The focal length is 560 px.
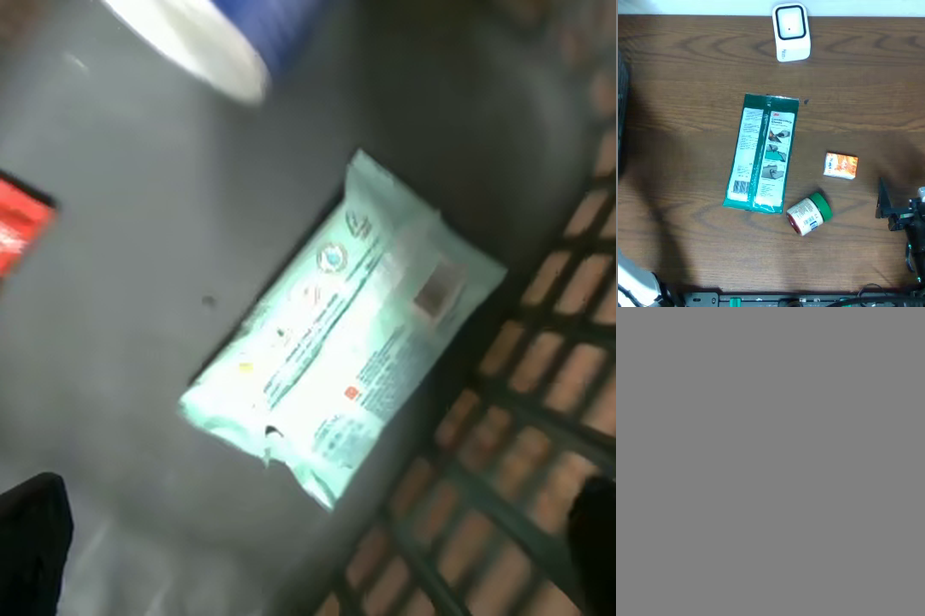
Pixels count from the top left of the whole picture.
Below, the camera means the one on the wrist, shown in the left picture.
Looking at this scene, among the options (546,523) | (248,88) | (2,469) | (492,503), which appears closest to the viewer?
(546,523)

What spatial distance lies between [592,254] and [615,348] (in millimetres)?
51

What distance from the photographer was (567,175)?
0.850 feet

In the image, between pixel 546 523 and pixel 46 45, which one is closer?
pixel 546 523

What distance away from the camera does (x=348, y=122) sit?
0.25m

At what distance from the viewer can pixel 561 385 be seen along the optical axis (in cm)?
20.6

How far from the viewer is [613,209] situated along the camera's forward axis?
23.1 centimetres

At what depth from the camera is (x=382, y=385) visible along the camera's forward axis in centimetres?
24.5

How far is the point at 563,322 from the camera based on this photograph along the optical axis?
22.3cm

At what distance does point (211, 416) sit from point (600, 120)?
215 millimetres

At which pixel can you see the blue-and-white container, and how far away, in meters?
(217, 33), 0.188 meters

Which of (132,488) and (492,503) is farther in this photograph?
(132,488)

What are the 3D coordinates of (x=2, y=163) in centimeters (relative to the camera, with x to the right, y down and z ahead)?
(-12.8, -6.0, 23.2)

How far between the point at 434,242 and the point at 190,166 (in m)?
0.12

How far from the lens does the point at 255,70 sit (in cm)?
19.8

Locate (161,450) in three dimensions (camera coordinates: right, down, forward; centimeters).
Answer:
(-6.7, 6.6, 25.6)

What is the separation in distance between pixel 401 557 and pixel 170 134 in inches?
8.11

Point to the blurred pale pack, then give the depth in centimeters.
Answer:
[337,334], 23.8 centimeters

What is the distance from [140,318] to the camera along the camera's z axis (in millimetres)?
250
